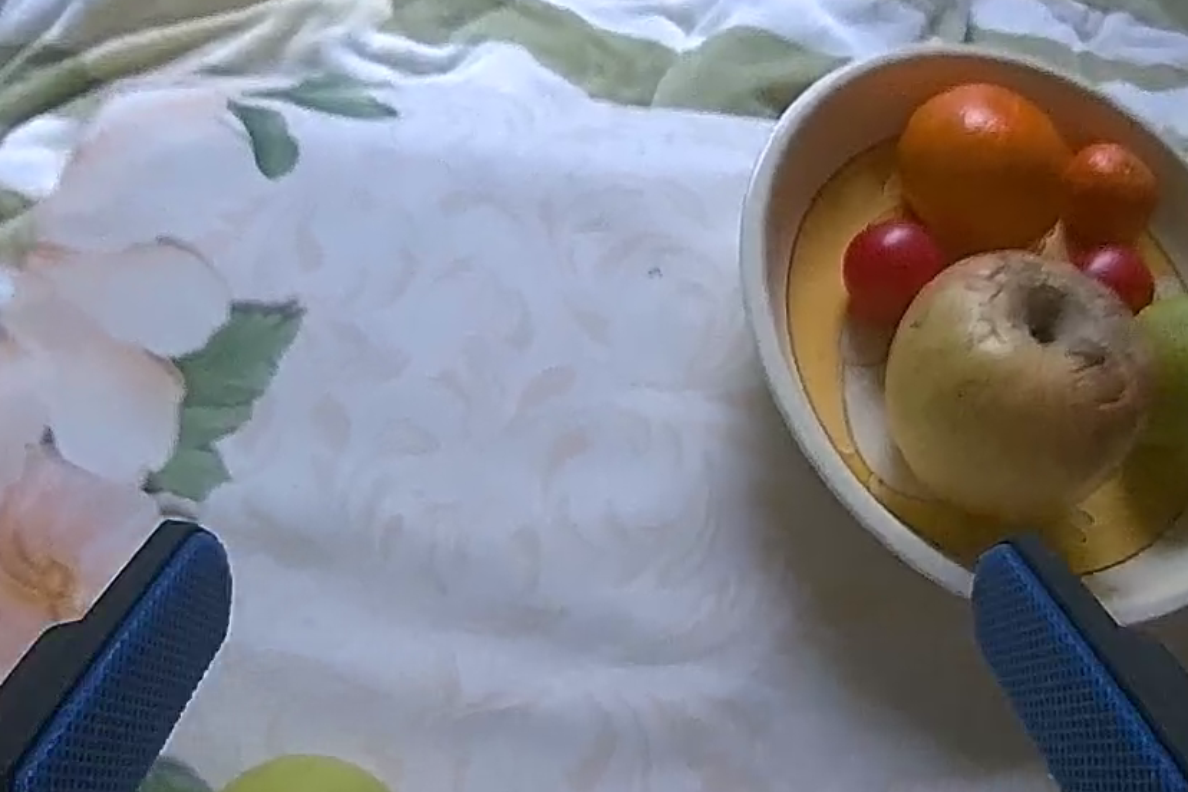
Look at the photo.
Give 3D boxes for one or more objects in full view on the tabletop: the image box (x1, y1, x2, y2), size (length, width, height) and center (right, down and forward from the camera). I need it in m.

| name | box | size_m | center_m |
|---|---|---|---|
| brown round fruit | [884, 251, 1152, 522] | [0.062, 0.060, 0.069] | [0.102, 0.007, 0.218] |

